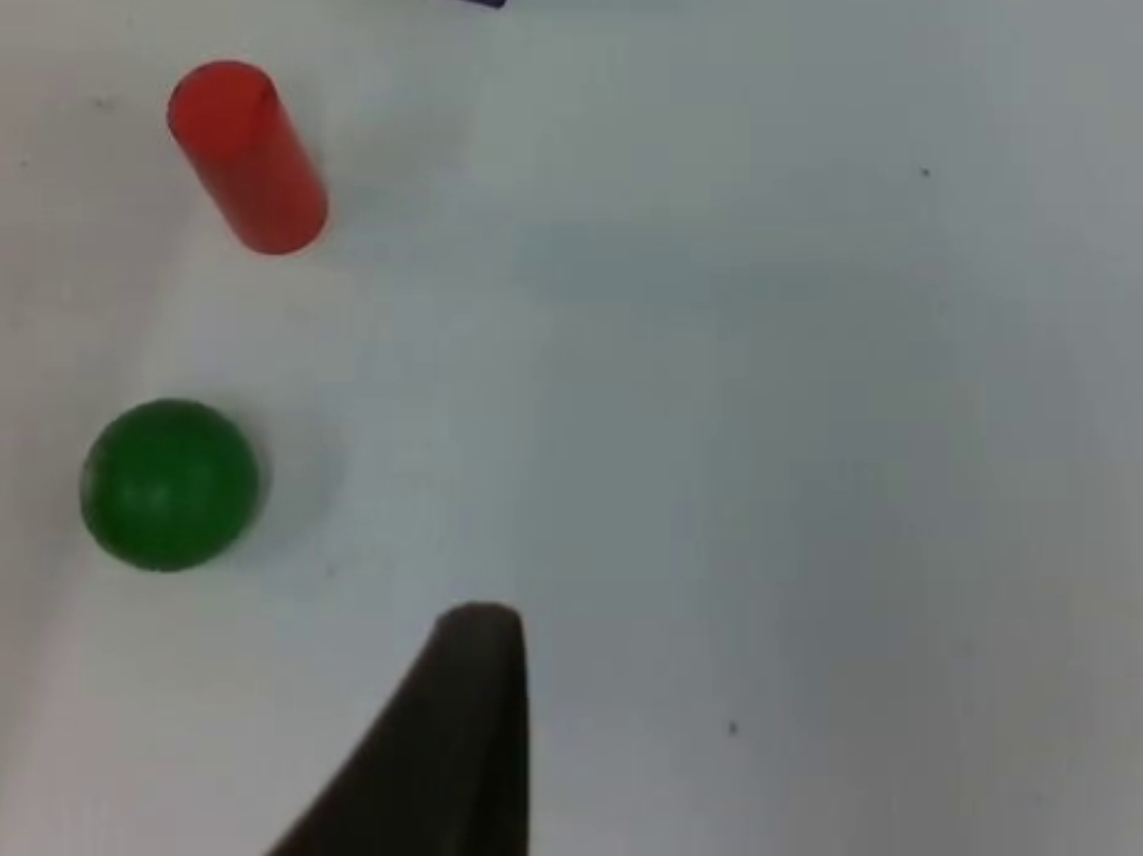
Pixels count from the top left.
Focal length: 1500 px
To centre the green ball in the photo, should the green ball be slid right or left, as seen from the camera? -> right
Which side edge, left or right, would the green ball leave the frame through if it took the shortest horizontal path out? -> left
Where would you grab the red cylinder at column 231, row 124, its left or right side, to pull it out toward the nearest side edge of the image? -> left
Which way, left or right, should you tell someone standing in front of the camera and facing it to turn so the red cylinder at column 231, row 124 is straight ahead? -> right
